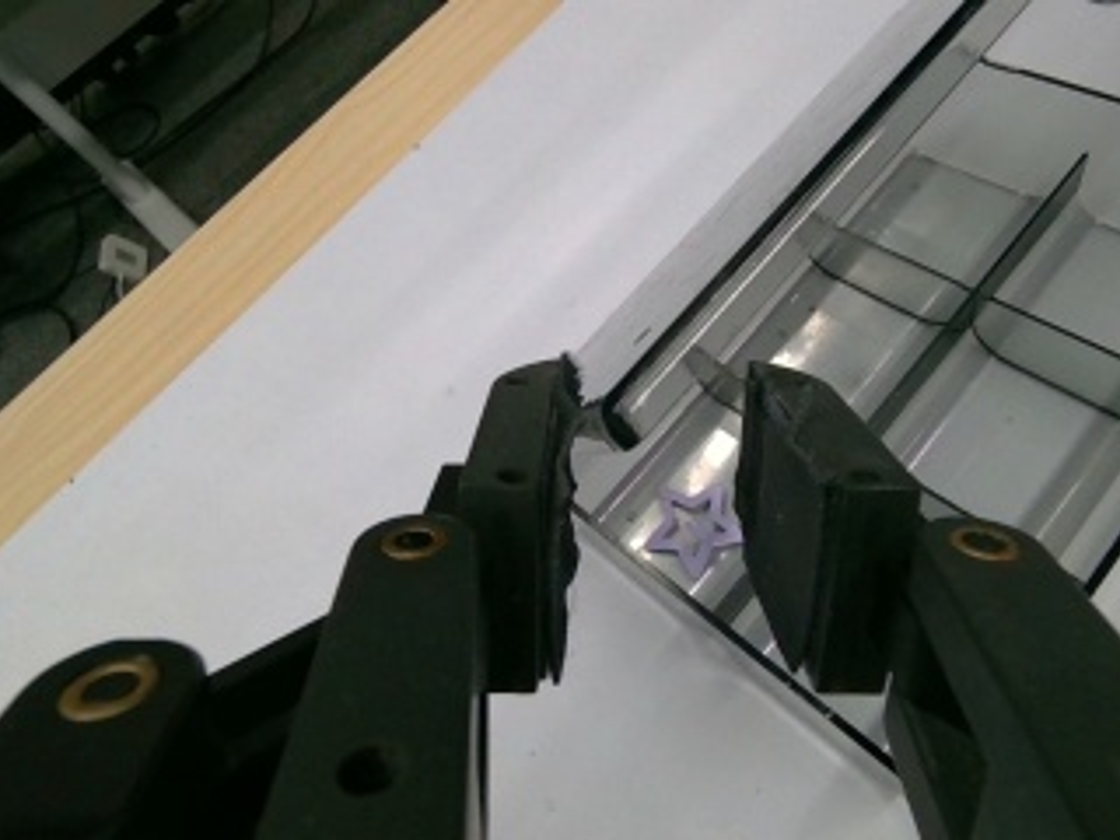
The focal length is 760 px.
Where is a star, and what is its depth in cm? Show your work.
Pixel: (691, 533)
Edge pixels: (693, 495), (693, 579)
Size in the image = 579 - 495 = 84 px
True size ≈ 2.5 cm
Depth = focal length * true size / size in the image = 760 * 2.5 / 84 = 22.6 cm
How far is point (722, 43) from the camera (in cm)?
32.5
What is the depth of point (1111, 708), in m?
0.054
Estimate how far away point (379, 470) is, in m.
0.268
